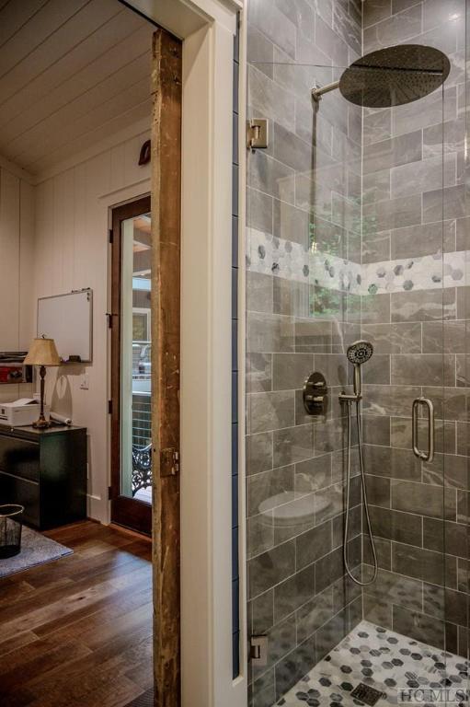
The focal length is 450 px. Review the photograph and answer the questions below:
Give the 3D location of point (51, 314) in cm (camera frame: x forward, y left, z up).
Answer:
(421, 171, 36)

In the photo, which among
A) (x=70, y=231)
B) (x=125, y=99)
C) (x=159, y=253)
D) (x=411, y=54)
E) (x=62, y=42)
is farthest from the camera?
(x=70, y=231)

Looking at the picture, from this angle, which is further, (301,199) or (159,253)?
(301,199)

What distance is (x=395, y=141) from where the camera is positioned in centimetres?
195

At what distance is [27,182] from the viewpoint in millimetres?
4383

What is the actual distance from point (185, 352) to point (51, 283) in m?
3.24

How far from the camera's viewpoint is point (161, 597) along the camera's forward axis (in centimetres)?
145

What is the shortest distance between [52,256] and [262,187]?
318cm

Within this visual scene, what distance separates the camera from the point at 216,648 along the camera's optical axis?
1.41 metres

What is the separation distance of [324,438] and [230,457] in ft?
1.85

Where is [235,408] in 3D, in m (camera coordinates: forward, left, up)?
(1.51, 0.00, -0.18)

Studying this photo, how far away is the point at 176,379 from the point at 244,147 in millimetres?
818

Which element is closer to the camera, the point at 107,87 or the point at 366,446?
the point at 366,446

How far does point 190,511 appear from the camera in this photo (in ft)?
4.80

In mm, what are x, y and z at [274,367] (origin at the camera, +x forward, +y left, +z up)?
(1660, -145, -52)

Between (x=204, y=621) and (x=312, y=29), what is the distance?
230 centimetres

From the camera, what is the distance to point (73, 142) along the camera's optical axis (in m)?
3.72

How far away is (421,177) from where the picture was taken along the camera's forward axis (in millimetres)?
1910

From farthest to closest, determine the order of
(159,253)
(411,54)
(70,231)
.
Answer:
(70,231) > (411,54) > (159,253)

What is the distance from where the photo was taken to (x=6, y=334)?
427cm

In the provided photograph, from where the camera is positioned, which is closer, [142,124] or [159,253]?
[159,253]

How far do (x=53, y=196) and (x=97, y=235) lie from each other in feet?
2.97

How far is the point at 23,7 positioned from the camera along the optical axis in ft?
7.97
